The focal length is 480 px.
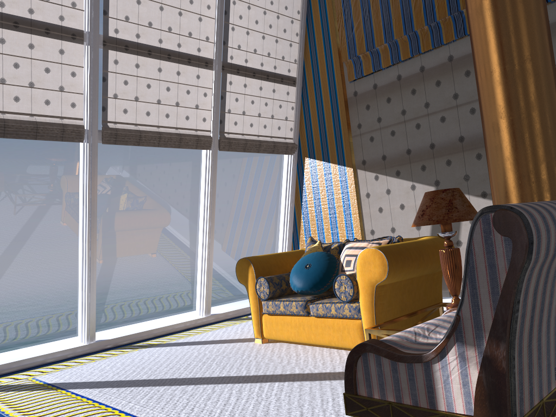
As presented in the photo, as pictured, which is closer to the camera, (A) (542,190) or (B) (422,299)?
(A) (542,190)

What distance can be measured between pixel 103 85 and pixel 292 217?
320 centimetres

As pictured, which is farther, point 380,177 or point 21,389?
point 380,177

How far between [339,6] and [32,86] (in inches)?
148

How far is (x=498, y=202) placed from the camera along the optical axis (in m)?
3.25

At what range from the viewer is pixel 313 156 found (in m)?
6.76

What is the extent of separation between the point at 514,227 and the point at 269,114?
5.37 m

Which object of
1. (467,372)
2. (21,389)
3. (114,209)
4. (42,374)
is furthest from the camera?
(114,209)

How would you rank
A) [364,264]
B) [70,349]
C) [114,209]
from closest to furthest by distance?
[364,264] < [70,349] < [114,209]

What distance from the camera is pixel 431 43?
5367 mm

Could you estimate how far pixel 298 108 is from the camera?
6.85 meters

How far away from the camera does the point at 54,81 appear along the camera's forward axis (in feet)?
15.0

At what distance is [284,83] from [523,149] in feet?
13.5

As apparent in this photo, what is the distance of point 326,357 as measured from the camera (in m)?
3.75

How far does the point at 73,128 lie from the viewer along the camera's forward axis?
4713 millimetres

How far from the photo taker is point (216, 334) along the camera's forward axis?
5.26m

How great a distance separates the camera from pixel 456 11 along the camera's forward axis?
506cm

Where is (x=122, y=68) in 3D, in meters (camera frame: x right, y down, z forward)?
(-1.73, -1.52, 5.02)

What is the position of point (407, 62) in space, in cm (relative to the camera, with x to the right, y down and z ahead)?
(140, -178, 567)

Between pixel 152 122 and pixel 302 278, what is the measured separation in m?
2.57

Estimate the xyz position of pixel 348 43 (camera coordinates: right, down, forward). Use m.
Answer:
(0.76, -2.15, 6.09)

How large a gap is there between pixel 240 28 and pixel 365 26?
1.54 meters
